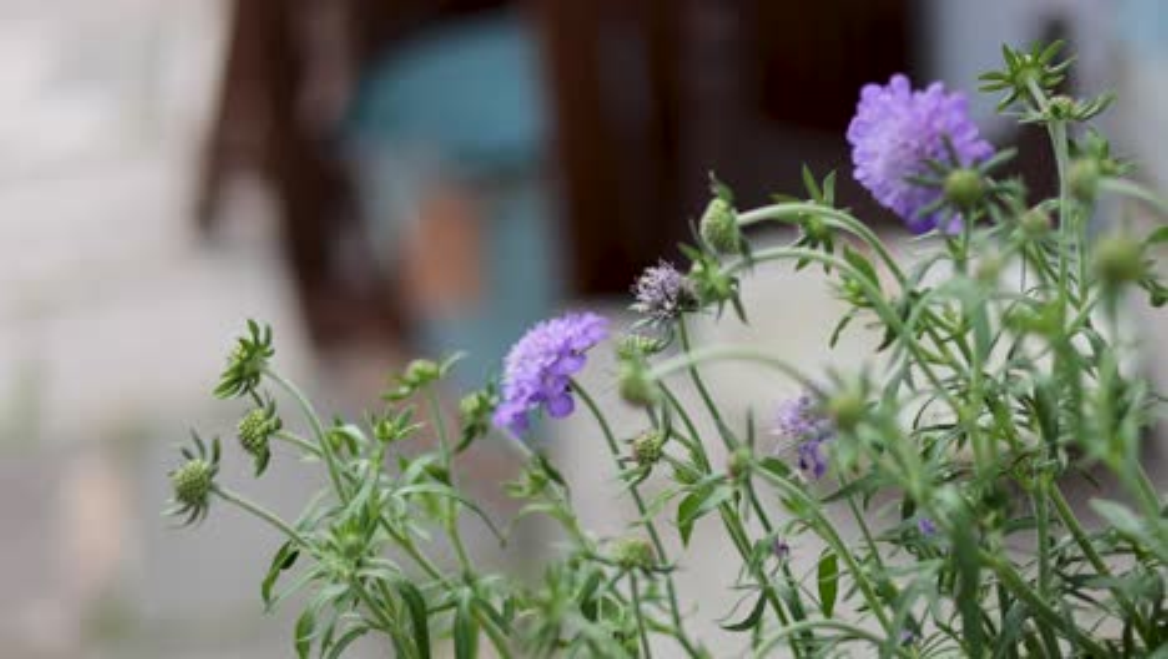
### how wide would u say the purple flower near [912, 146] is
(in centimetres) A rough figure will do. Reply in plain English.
Side to side, the width of the purple flower near [912, 146] is about 5 cm.

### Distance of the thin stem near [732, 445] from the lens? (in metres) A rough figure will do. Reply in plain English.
Seen from the camera, the thin stem near [732, 445] lies at a depth of 0.94 m.

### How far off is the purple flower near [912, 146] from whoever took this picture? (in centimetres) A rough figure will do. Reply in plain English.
The purple flower near [912, 146] is at a depth of 92 cm.

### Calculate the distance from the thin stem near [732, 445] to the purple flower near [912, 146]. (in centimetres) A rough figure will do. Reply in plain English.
Going straight from the thin stem near [732, 445] to the purple flower near [912, 146] covers 11 cm.

